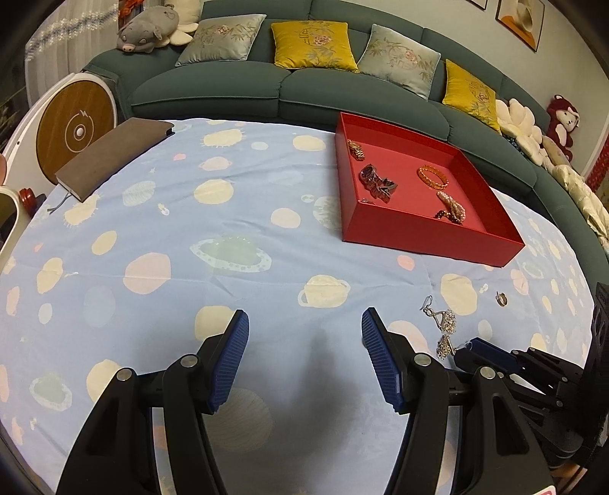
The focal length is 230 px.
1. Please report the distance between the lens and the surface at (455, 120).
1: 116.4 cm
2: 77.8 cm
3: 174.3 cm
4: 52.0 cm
2
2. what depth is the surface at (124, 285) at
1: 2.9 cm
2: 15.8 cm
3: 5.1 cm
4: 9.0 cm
2
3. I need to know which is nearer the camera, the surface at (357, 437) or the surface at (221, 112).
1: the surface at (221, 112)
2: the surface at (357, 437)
2
